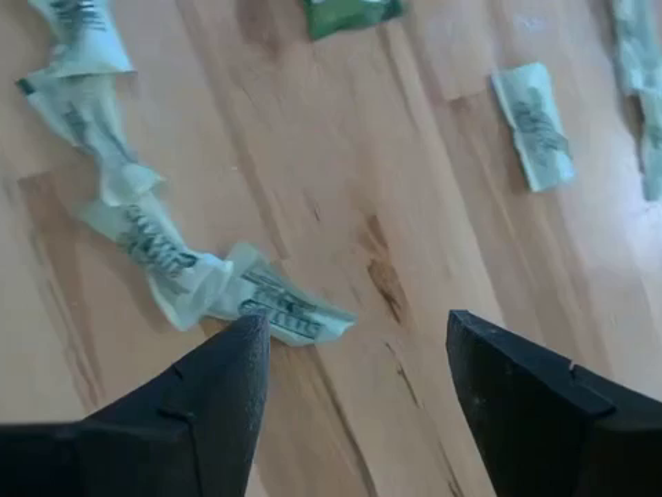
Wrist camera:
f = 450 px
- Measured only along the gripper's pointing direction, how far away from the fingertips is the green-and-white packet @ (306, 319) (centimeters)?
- Around 6.6 cm to go.
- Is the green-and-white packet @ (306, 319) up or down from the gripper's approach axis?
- Go down.
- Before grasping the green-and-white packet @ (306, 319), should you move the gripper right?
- No
